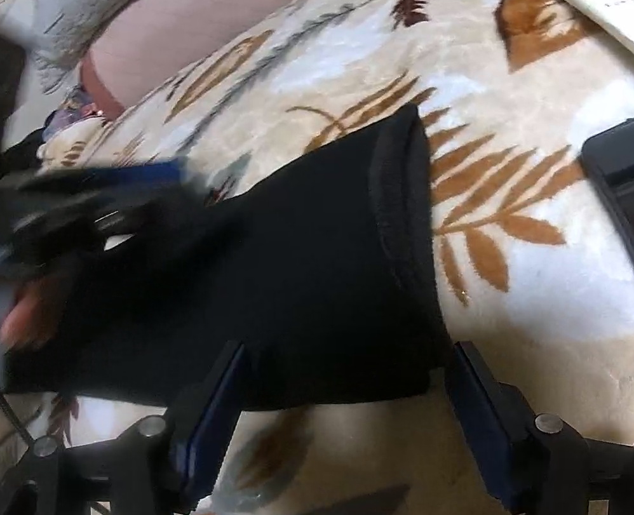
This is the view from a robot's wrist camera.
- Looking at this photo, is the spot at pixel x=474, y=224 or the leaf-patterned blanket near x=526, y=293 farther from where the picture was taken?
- The spot at pixel x=474, y=224
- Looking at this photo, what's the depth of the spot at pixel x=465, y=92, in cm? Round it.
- Approximately 18 centimetres
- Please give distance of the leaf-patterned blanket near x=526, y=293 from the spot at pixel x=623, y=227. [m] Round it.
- Approximately 0.04 metres
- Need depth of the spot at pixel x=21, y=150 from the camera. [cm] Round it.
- Approximately 84 centimetres
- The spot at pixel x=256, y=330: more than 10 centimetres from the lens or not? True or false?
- True
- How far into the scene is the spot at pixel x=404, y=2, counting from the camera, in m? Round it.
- Approximately 0.26 metres
